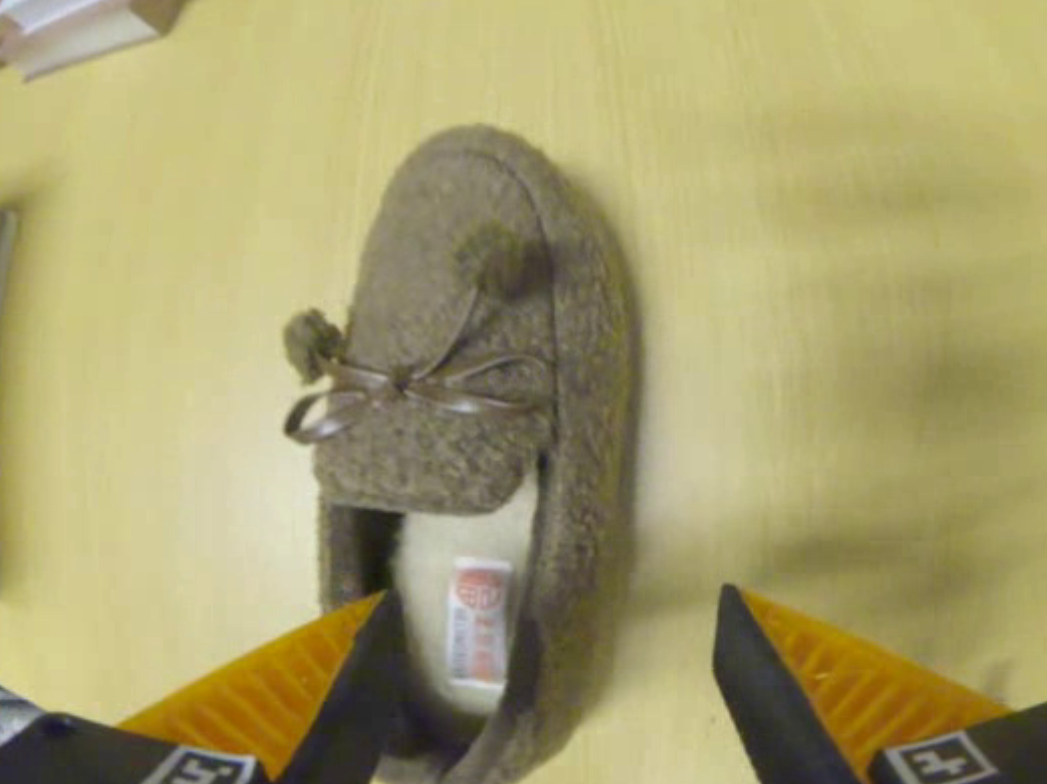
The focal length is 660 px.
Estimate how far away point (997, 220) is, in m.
0.228
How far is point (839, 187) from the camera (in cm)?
24.1
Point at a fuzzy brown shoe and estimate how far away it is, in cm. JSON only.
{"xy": [463, 419], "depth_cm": 16.7}
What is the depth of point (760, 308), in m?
0.235
